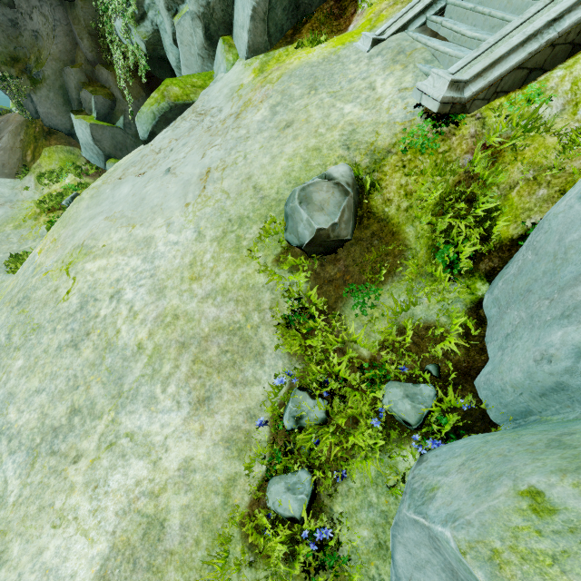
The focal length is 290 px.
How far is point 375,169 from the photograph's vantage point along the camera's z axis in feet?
15.5

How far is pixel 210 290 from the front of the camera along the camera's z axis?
504 centimetres

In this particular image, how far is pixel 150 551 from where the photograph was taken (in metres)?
3.69

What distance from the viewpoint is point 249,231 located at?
5.16m

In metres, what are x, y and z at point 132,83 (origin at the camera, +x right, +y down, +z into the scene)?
(-7.67, -10.10, 14.14)

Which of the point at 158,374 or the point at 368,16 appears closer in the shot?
the point at 158,374

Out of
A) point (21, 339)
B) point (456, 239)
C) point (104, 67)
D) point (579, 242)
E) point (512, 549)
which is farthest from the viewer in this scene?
point (104, 67)

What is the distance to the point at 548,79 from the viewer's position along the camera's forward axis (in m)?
4.18

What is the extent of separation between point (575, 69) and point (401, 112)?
7.46ft

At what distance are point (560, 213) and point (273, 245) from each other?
3.41 meters

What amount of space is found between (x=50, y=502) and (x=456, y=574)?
527 centimetres

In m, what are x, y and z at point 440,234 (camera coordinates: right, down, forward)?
(2.21, -0.82, 4.27)

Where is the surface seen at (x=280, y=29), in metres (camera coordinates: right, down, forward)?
(-0.26, -6.45, 7.18)

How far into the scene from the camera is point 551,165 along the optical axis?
4.02m

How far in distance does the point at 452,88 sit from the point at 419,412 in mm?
4556

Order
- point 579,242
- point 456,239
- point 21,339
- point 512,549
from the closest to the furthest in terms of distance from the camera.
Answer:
point 512,549, point 579,242, point 456,239, point 21,339

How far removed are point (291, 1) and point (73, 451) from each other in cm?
1038

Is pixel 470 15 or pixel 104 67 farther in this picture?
pixel 104 67

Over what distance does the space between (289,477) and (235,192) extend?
4786 mm

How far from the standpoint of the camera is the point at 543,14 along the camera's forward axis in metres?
3.98

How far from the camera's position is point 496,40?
4184 mm

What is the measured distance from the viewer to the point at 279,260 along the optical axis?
16.0 ft

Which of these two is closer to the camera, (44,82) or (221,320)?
(221,320)
